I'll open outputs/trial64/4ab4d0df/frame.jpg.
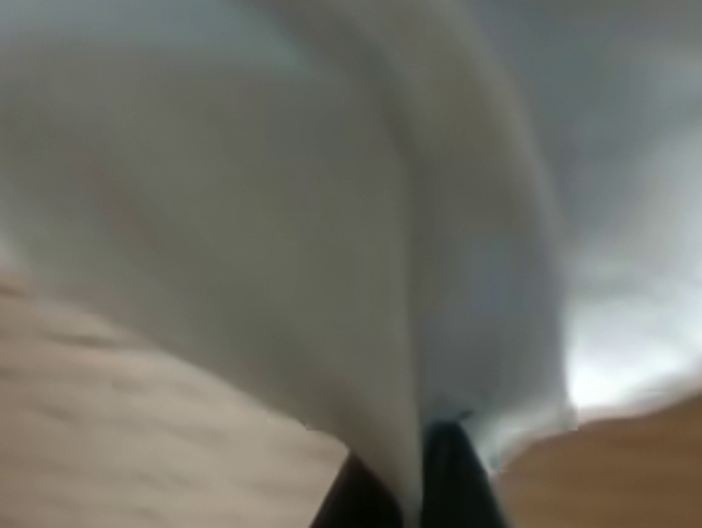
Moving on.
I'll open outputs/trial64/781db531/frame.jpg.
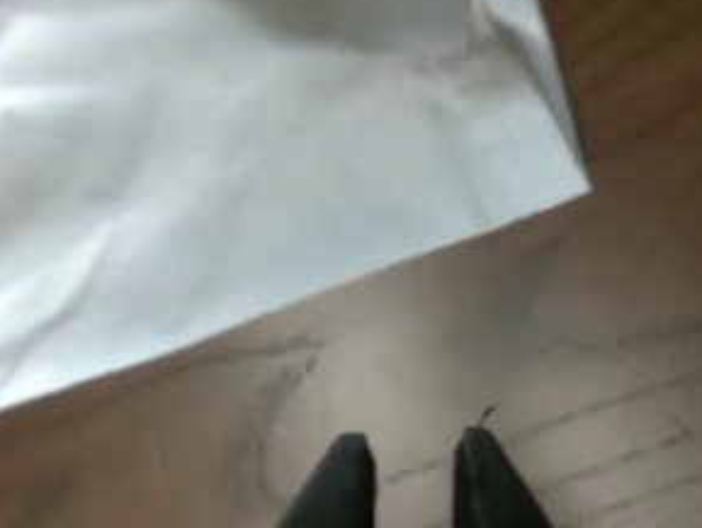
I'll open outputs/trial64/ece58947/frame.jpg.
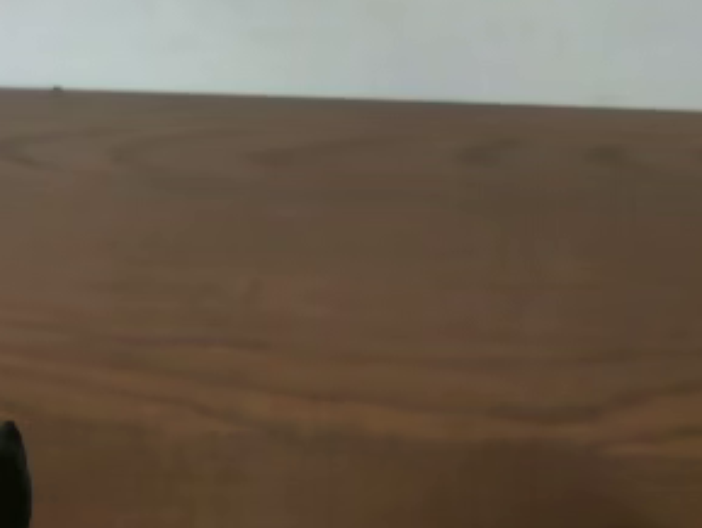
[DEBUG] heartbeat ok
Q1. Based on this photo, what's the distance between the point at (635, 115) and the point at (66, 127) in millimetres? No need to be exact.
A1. Straight line: 422 millimeters.

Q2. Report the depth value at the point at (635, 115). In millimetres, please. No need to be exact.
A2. 579 millimeters.

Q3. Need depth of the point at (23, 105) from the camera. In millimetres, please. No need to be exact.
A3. Roughly 619 millimeters.

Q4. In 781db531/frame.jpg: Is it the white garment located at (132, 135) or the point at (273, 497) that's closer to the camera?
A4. Looks like the white garment located at (132, 135).

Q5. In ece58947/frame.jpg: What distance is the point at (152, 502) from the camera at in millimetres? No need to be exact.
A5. Maybe 307 millimeters.

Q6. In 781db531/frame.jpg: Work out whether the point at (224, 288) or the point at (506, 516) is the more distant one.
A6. Probably the point at (224, 288).

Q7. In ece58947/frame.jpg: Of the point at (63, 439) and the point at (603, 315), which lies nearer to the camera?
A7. The closer one is the point at (63, 439).

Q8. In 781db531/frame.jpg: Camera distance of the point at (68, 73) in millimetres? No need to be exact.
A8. It's roughly 200 millimeters from the lens.

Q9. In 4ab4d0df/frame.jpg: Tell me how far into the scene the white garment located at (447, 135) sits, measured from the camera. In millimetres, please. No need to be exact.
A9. I'd estimate 92 millimeters.

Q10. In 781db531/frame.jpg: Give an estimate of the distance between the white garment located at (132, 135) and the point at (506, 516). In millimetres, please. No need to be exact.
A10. Looks like 160 millimeters.

